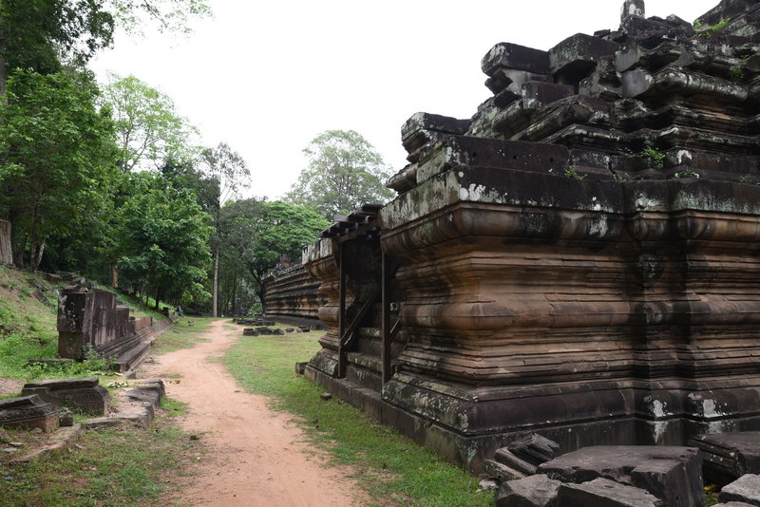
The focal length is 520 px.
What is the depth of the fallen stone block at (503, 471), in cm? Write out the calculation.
Opposite edges: (485, 460), (523, 477)
Actual size ≈ 27.3 cm
Apparent size = √((523 - 485)² + (477 - 460)²) = 42 px
Distance = focal length · actual size / apparent size = 520 · 27.3 / 42 = 338.0 cm
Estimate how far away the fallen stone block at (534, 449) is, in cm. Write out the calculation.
Opposite edges: (514, 440), (553, 458)
Actual size ≈ 28.5 cm
Apparent size = √((553 - 514)² + (458 - 440)²) = 43 px
Distance = focal length · actual size / apparent size = 520 · 28.5 / 43 = 344.7 cm
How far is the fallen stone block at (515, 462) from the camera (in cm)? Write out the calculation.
Opposite edges: (496, 450), (533, 474)
Actual size ≈ 29.1 cm
Apparent size = √((533 - 496)² + (474 - 450)²) = 44 px
Distance = focal length · actual size / apparent size = 520 · 29.1 / 44 = 343.9 cm
